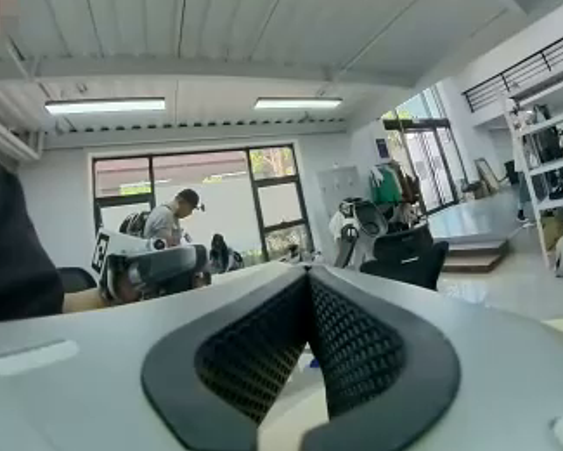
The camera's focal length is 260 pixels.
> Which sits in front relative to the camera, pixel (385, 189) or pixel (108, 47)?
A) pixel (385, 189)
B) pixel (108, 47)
B)
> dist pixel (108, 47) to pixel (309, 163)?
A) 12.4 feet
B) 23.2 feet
A)
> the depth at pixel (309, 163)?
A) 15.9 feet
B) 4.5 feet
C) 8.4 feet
A)
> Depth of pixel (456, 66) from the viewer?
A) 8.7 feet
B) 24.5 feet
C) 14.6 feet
A)
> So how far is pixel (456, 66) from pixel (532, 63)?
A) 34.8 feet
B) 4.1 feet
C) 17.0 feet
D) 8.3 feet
C)
